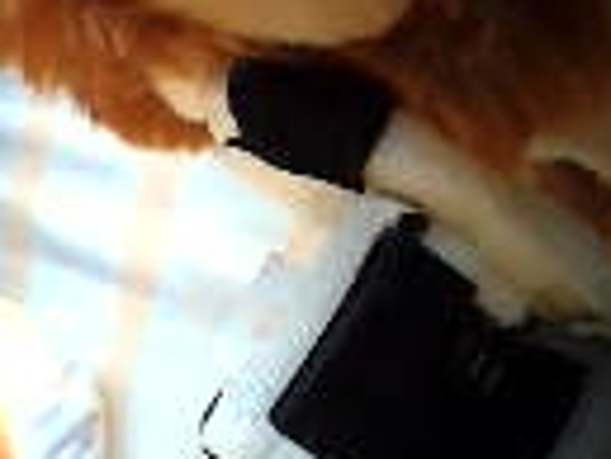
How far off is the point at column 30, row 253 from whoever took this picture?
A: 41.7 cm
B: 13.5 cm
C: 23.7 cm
B

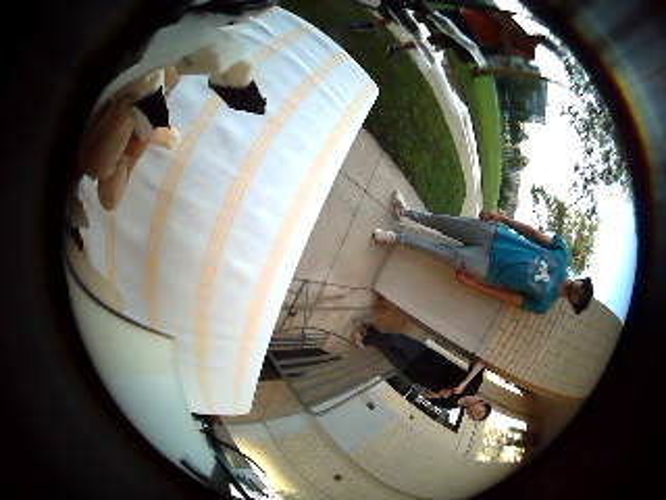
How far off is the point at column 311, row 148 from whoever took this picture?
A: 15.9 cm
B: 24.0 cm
A

